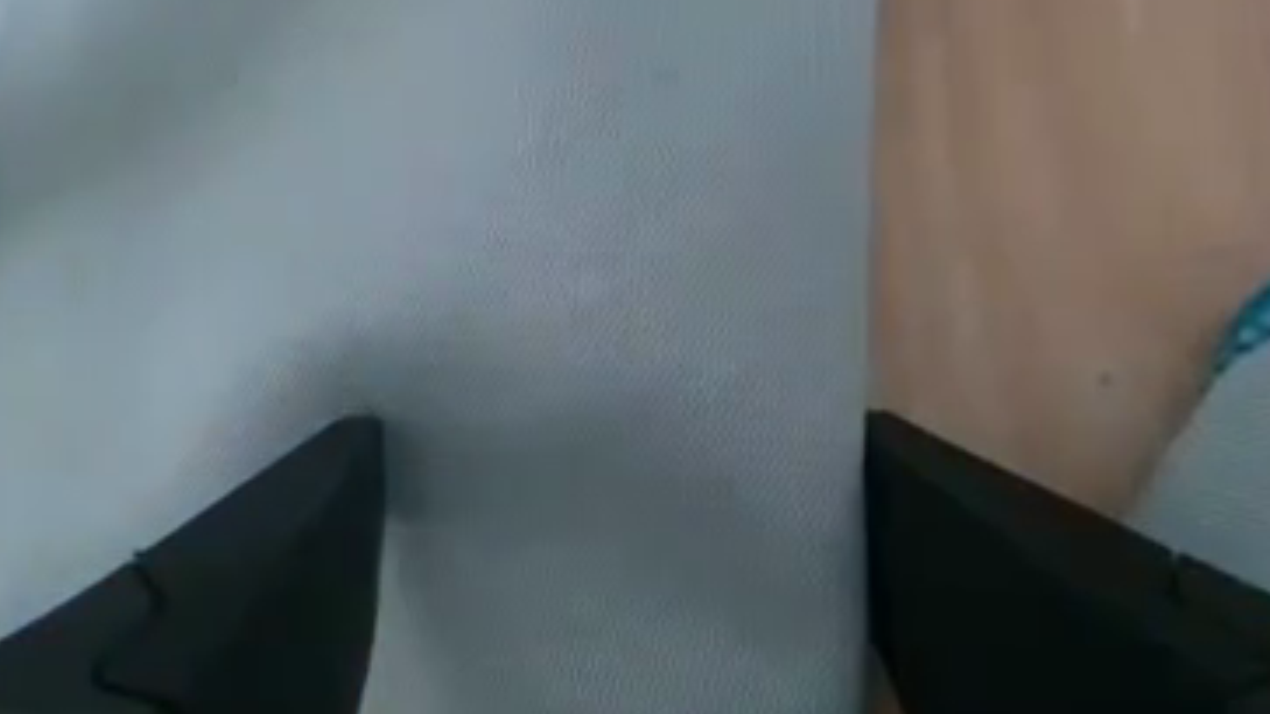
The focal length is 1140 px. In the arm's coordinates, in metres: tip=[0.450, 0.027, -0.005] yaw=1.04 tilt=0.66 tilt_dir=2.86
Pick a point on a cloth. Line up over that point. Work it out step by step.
Cloth: pixel (127, 54)
Where the gripper would land: (625, 473)
Gap right in the image ≈ -0.054 m
Gap up in the image ≈ 0.046 m
Image right, in the arm's axes = (cos(yaw), sin(yaw)) = (cos(1.04), sin(1.04)) = (0.506, 0.862)
Image up, in the arm's axes = (-sin(yaw), cos(yaw)) = (-0.862, 0.506)
Move = gap right × image right + gap up × image up = -0.054 × (0.506, 0.862) + 0.046 × (-0.862, 0.506) = (-0.067, -0.023) m
Target = tip + move = (0.450, 0.027) + (-0.067, -0.023) = (0.383, 0.004) m
Distance to move = √((-0.067)² + (-0.023)²) = 0.071 m
Already lined up (within 0.02 m)? 0.071 ≥ 0.02, so no
